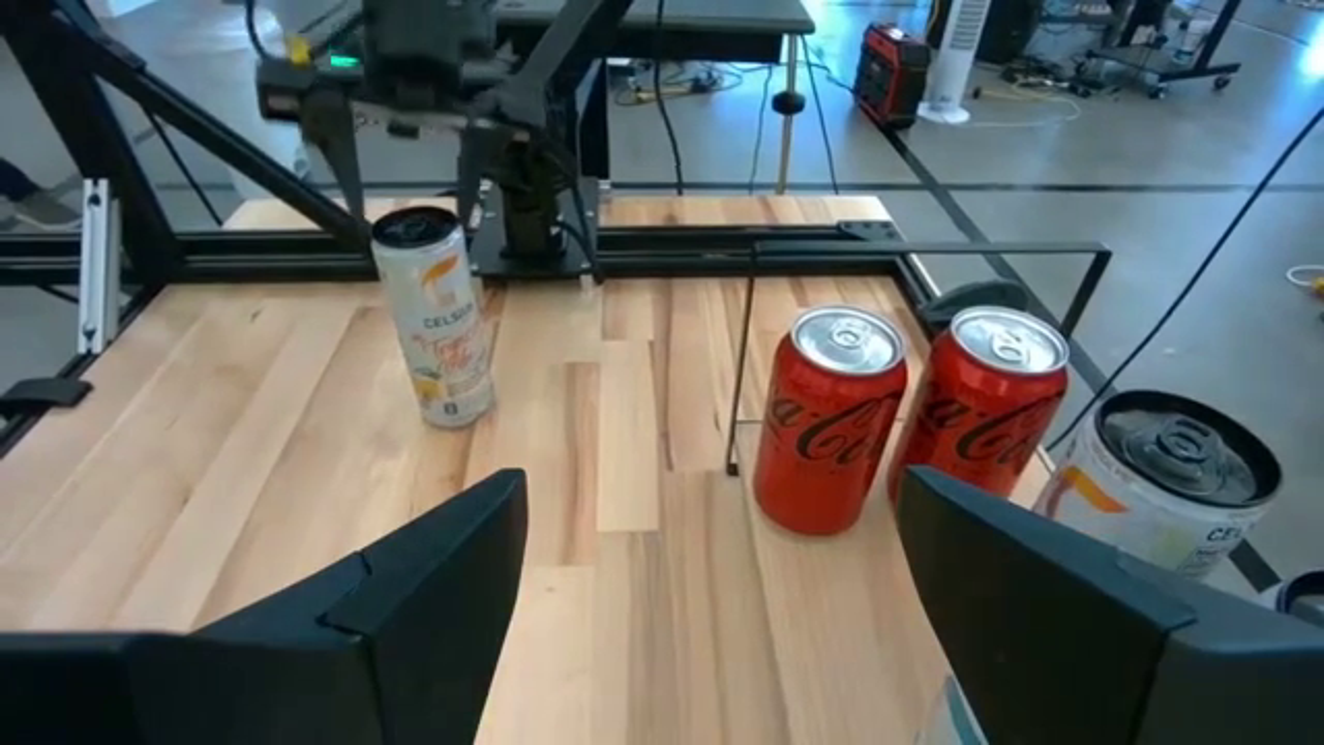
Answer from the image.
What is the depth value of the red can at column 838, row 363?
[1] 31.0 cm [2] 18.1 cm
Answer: 1
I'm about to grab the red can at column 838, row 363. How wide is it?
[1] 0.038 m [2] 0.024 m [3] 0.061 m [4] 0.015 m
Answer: 3
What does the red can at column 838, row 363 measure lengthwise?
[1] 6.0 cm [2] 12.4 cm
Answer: 2
